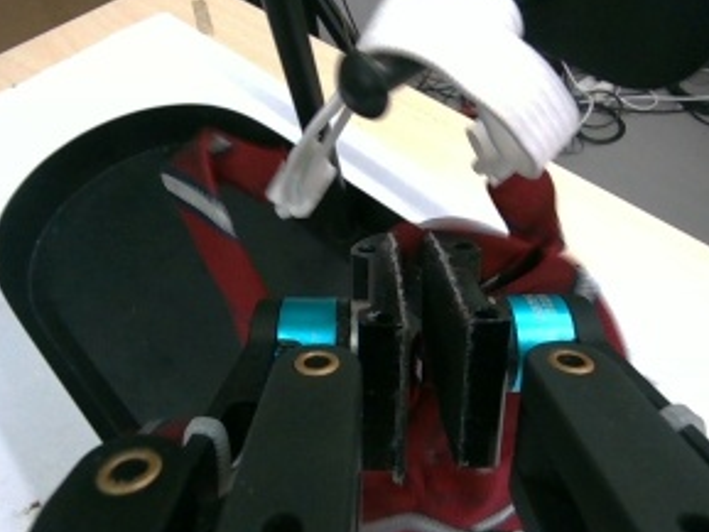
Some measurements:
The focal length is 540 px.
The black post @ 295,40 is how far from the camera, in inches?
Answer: About 6.9in
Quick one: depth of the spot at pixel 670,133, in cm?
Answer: About 123.3cm
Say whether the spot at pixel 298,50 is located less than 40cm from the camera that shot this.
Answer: Yes
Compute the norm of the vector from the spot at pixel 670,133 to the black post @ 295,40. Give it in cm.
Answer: About 132.4cm
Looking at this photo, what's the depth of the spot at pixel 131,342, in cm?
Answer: About 25.7cm
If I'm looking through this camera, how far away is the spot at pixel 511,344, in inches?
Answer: About 3.1in
